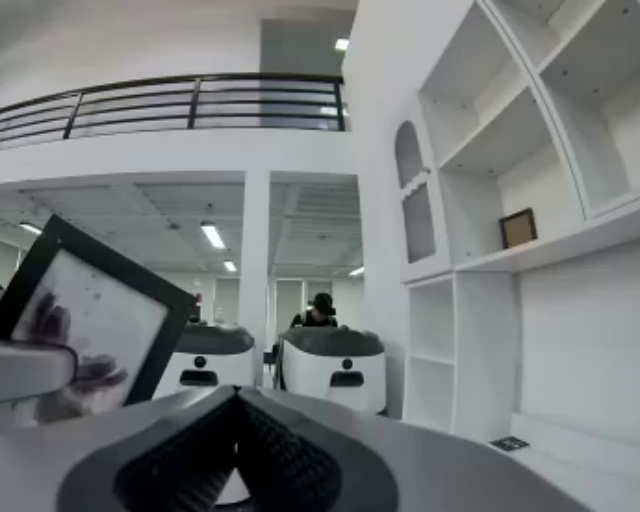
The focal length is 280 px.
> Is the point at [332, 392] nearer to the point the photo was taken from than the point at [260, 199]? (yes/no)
yes
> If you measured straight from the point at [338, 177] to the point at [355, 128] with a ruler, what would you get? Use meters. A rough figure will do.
0.5 meters
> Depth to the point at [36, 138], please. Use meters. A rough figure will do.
2.1 meters
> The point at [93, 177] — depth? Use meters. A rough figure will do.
2.0 meters
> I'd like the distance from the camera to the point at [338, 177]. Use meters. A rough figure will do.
2.5 meters
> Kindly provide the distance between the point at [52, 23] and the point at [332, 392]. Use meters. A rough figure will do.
5.9 meters
